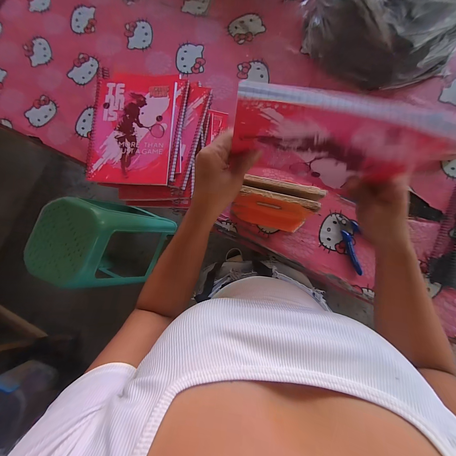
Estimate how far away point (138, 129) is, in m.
0.368
